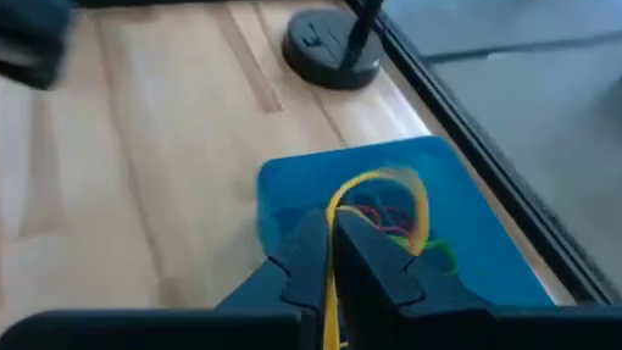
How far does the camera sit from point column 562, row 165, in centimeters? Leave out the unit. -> 185.4
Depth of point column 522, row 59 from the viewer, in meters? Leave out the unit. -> 2.322
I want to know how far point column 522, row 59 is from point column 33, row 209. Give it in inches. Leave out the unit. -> 101.7
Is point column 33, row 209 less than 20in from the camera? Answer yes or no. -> Yes
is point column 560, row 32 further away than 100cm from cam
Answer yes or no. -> Yes
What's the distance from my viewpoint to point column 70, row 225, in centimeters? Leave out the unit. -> 30.5
